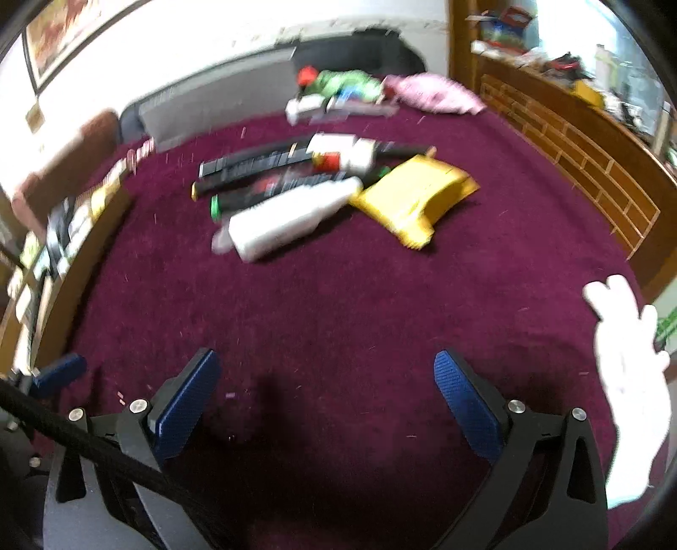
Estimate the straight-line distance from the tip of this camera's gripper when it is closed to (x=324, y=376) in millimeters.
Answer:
16

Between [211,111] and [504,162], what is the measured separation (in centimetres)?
43.6

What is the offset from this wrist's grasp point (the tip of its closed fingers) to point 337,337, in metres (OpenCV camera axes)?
(0.005, -0.003, 0.013)

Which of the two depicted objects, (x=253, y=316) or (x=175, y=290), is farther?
(x=175, y=290)

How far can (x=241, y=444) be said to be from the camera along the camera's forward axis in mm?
112

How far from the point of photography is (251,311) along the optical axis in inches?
6.26

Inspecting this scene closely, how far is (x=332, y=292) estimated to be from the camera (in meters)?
0.16

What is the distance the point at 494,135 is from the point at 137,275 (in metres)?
0.45

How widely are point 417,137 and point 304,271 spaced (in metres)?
0.23

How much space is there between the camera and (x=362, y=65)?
1.02 metres

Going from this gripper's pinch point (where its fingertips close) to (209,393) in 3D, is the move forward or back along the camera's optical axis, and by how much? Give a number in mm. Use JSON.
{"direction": "back", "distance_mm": 33}

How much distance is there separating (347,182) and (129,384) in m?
0.22

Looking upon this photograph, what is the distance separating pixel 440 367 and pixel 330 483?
76 mm

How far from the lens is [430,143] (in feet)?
0.85

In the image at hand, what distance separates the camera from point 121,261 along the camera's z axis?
21.3cm

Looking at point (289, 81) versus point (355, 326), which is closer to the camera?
point (355, 326)

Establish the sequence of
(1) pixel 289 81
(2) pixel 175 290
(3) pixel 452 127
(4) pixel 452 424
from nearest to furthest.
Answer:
(4) pixel 452 424 < (2) pixel 175 290 < (3) pixel 452 127 < (1) pixel 289 81

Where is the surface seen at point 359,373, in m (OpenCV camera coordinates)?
(0.017, 0.050, 0.128)

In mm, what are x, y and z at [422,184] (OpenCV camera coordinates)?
(70, -67, 170)

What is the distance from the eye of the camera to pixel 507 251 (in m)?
0.16

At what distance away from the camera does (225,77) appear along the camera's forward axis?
11.55 inches

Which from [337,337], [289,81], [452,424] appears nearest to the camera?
[452,424]

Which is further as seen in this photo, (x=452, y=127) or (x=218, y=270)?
(x=452, y=127)

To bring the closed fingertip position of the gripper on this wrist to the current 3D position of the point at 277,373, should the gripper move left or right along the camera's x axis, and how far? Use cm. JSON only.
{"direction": "left", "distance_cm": 2.7}

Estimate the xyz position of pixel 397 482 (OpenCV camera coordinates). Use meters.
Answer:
(0.034, 0.097, 0.092)

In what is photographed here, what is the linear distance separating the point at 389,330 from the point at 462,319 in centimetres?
4.5

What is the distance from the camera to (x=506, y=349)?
0.12m
